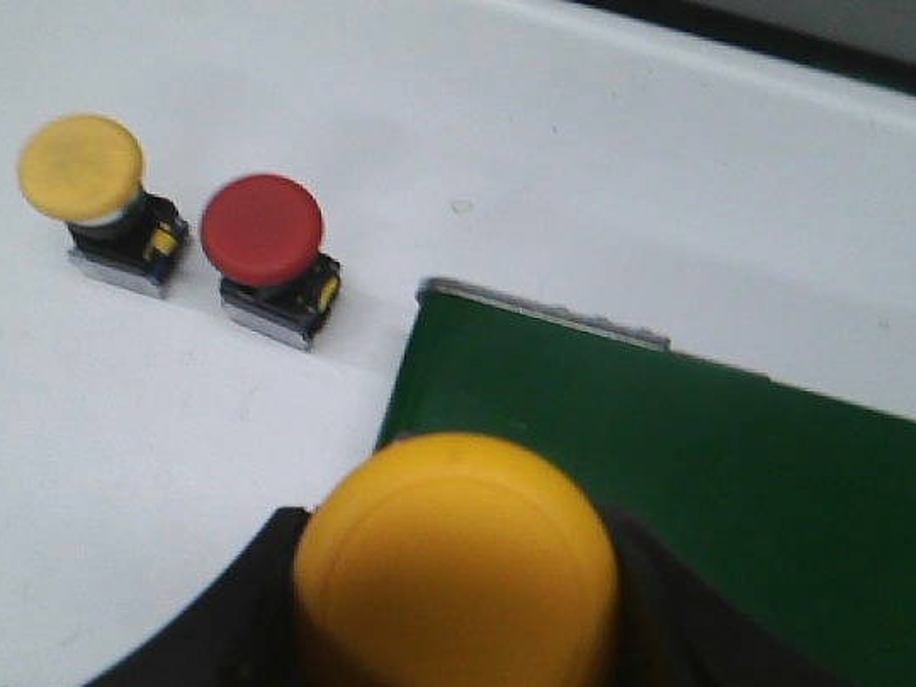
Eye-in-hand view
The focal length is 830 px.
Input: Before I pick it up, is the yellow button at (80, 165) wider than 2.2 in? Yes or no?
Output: No.
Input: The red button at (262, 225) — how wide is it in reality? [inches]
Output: 1.4 in.
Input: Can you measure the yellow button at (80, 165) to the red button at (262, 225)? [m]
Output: 0.059 m.
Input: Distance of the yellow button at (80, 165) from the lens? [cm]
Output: 26.1 cm.
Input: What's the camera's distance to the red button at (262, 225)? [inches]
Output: 10.2 in.
